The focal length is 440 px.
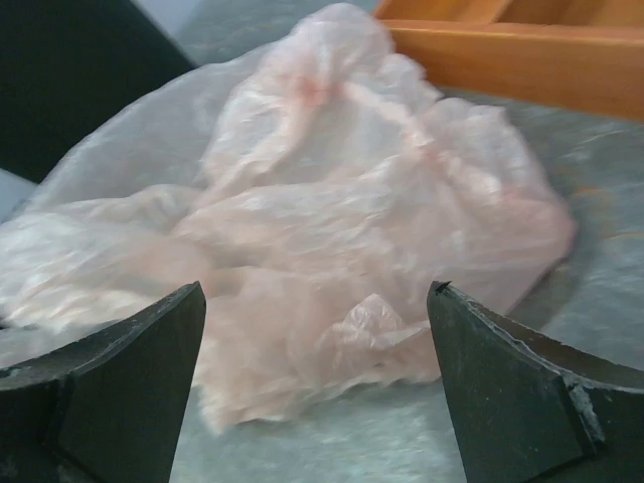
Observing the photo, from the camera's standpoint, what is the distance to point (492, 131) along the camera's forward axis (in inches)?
8.08

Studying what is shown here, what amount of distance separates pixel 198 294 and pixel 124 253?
11.2 centimetres

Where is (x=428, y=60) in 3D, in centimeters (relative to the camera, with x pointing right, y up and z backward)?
(6.4, 10.9, -26.2)

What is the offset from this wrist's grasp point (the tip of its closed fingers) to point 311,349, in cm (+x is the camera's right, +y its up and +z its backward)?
(-0.2, -2.9, -3.6)

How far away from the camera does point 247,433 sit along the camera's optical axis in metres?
0.247

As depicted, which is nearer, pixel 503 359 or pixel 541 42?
pixel 503 359

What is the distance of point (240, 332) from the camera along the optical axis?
19.9 centimetres

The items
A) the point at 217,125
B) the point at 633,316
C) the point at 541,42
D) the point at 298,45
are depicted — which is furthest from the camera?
the point at 217,125

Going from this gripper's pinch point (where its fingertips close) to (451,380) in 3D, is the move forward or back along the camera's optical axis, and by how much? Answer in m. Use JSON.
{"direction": "back", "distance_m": 0.027}

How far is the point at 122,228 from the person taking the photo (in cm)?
24.4

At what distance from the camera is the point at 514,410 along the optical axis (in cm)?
8.3

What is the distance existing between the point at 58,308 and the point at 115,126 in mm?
123

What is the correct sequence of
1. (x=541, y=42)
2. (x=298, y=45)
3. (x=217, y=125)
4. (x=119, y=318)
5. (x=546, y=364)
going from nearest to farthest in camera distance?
(x=546, y=364), (x=541, y=42), (x=119, y=318), (x=298, y=45), (x=217, y=125)

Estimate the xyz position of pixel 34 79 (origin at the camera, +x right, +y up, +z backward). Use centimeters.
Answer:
(-24.1, 13.5, -36.1)

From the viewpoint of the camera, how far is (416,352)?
0.637ft

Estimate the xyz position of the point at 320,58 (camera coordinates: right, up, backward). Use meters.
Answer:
(-0.001, 0.101, -0.241)

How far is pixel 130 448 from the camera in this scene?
0.090 m

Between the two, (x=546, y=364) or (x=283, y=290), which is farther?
(x=283, y=290)

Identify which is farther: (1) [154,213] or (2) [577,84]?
(1) [154,213]

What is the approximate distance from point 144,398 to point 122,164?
0.722ft

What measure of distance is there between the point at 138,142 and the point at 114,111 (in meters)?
0.148

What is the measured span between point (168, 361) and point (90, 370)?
0.120 ft

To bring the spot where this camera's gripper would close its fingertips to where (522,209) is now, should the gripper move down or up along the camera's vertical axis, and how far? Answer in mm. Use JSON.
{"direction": "up", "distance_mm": 31}

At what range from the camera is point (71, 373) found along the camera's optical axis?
73mm

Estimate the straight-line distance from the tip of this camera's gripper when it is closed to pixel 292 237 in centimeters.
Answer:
6.8

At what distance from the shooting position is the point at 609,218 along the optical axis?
18.6cm

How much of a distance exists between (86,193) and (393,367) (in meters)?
0.215
